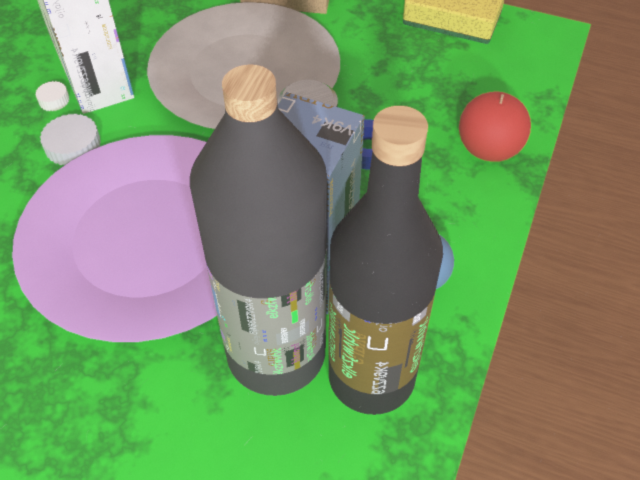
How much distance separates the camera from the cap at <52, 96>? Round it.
~85 cm
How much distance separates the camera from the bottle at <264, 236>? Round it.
~47 cm
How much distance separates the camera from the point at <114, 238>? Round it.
~75 cm
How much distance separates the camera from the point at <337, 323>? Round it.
~55 cm
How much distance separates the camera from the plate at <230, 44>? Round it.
~92 cm
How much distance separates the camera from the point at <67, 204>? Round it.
~76 cm
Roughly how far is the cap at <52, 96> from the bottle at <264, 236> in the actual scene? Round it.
~49 cm
